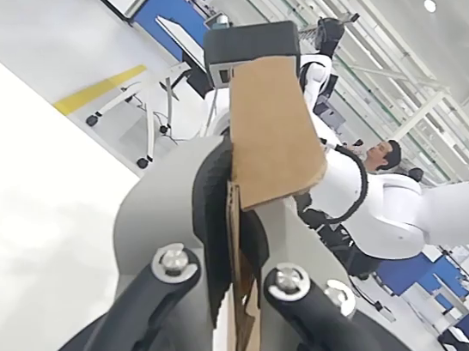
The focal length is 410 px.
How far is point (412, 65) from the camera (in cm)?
596.8
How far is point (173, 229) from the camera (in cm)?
10.1
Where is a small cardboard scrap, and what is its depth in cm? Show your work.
Location: (278, 160)
Edges: (232, 140), (309, 116)
Size in the image = sqrt((309 - 232)^2 + (140 - 116)^2) = 81 px
Real size: about 2.4 cm
Distance = focal length * real size / size in the image = 410 * 2.4 / 81 = 12.1 cm
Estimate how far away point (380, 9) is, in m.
5.727
